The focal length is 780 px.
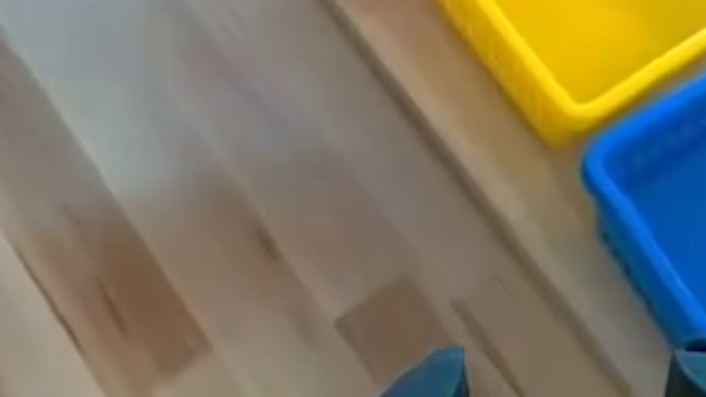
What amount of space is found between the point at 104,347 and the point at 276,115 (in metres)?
0.12

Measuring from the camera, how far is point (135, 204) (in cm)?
35.0

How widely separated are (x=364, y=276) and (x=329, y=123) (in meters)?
0.07

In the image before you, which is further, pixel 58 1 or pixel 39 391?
pixel 58 1

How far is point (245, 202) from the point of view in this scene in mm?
348

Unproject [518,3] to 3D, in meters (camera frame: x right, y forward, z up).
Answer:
(0.069, 0.318, 0.081)

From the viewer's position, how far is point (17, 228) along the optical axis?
350 millimetres

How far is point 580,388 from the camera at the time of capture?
0.31 m

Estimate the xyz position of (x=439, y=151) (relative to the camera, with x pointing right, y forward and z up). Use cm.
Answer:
(4.0, 35.0, 2.1)

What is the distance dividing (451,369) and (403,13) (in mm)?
255

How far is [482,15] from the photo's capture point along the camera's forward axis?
25.3 cm

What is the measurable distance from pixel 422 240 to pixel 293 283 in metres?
0.06

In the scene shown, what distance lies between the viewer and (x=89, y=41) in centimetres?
37.8

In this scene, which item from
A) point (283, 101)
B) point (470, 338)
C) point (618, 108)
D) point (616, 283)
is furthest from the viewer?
point (283, 101)

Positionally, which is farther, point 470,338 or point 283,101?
point 283,101

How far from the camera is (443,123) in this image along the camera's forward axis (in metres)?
0.31

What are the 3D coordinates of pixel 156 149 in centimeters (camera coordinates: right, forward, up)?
(-8.3, 35.8, 2.1)

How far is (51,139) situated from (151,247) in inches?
2.62

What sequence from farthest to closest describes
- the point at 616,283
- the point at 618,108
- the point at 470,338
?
1. the point at 470,338
2. the point at 616,283
3. the point at 618,108

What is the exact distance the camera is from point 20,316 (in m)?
0.34

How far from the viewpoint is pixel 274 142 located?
0.36 m

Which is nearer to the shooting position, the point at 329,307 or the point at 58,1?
the point at 329,307

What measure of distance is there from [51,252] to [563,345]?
0.22 m
